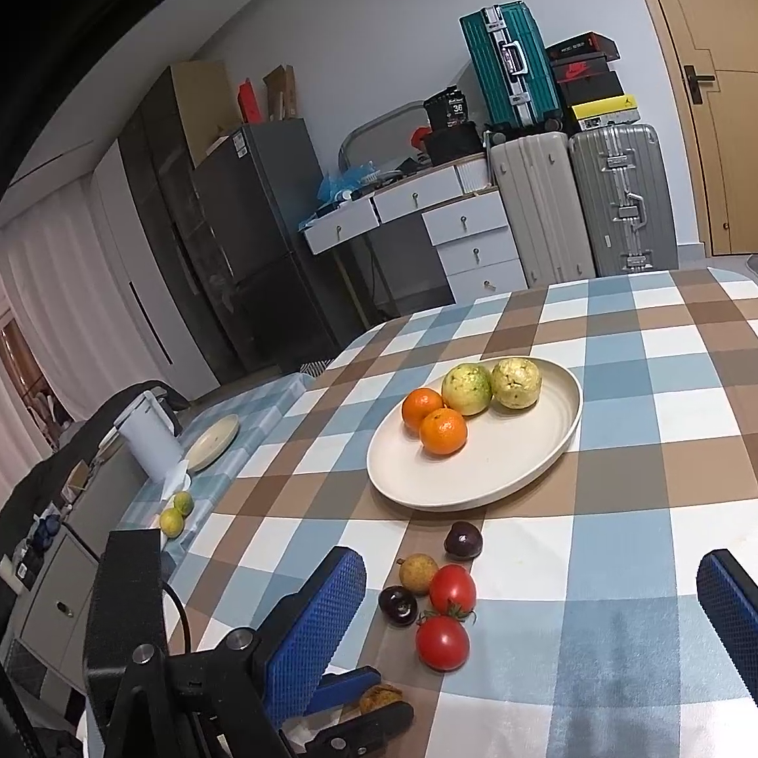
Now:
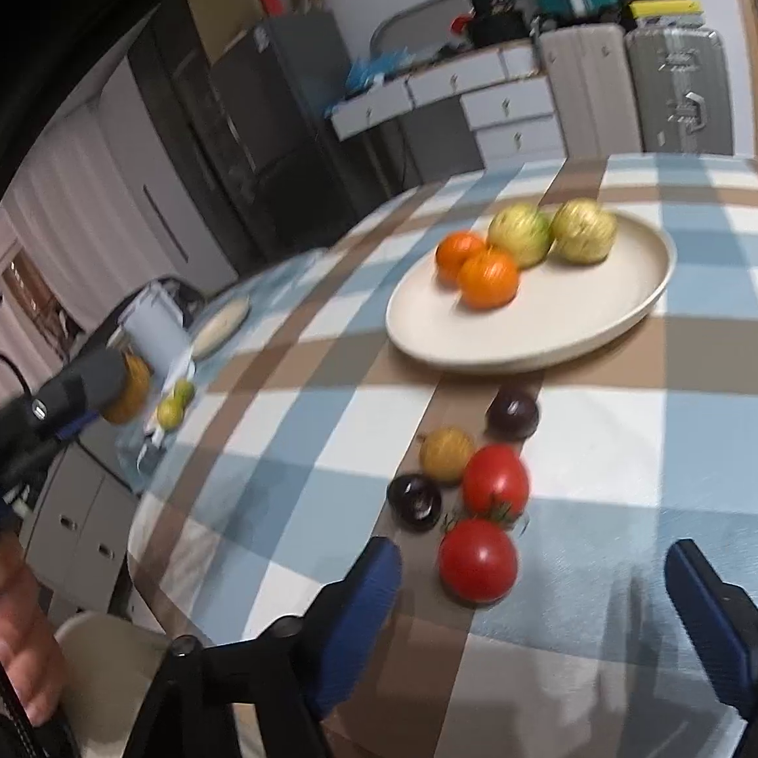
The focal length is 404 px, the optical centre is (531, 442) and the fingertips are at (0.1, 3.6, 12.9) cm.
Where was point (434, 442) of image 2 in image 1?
[408, 565]
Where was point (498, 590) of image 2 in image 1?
[457, 661]
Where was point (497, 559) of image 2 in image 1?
[455, 641]
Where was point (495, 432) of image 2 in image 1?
[451, 556]
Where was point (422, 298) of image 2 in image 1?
[394, 447]
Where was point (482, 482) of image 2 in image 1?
[442, 591]
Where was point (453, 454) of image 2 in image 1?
[422, 574]
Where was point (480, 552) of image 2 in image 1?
[443, 637]
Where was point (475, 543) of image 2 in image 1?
[440, 630]
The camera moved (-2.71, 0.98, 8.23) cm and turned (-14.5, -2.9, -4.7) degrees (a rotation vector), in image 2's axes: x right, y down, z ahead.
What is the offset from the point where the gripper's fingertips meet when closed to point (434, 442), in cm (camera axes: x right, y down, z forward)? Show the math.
Match in image 1: (408, 565)
Lens distortion: small
Corrected for the turn = (408, 565) rotated by (14.5, 2.9, 4.7) degrees = (429, 449)
Disparity in y = 449 - 442 = 7 px, too small to triangulate
Depth by eye ≈ 18.6 cm
Right of the camera = (x - centre x) · depth / focal length = (434 - 531) · 18.6 / 404 = -4.5 cm
Down from the camera = (y - centre y) · depth / focal length = (442 - 442) · 18.6 / 404 = 0.0 cm
From the fingertips = (right, down, depth) - fingertips = (-4.5, 0.0, 18.6) - (0.1, 3.6, 12.9) = (-4.6, -3.6, 5.7) cm
Between the fingers? no
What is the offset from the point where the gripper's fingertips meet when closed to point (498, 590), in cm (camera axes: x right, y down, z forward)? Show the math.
Match in image 1: (457, 661)
Lens distortion: too large to triangulate
Depth by eye ≈ 14.7 cm
Right of the camera ≈ -1.3 cm
Down from the camera ≈ 5.7 cm
From the fingertips = (right, down, depth) - fingertips = (-1.3, 5.7, 14.7) - (0.1, 3.6, 12.9) = (-1.4, 2.1, 1.8) cm
Between the fingers? no
